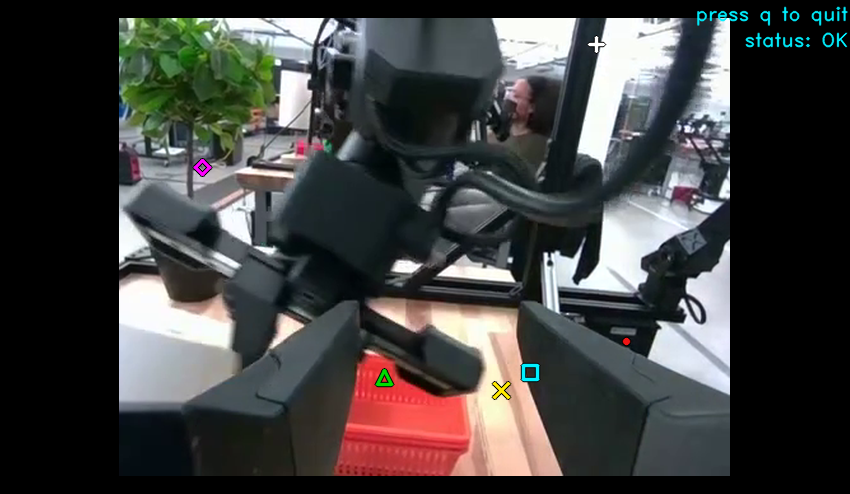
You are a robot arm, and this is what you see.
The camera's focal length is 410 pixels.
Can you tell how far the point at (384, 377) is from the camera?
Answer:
46.0 centimetres
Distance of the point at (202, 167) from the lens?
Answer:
490.8 centimetres
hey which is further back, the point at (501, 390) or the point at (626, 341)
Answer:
the point at (626, 341)
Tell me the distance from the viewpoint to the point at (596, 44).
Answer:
61.4 centimetres
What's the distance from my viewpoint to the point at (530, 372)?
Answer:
9.5 centimetres
